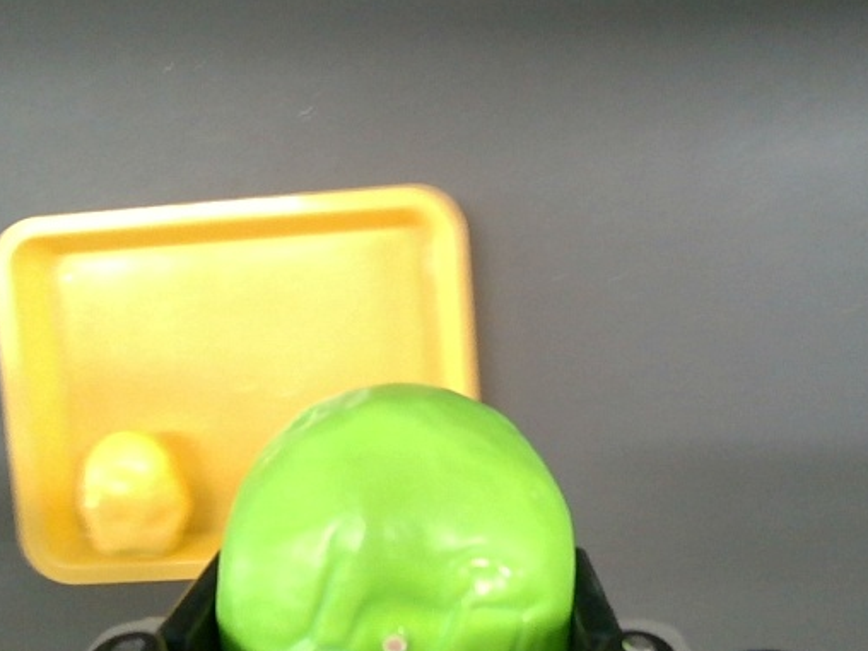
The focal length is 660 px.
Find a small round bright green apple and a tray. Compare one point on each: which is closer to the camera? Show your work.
Small round bright green apple: at (398, 561), depth ≈ 11.6 cm
Tray: at (193, 323), depth ≈ 48.3 cm
Comparison: 11.6 < 48.3
Closer: small round bright green apple
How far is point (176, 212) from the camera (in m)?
0.453
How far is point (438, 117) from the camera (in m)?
0.470
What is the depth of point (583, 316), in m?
0.477
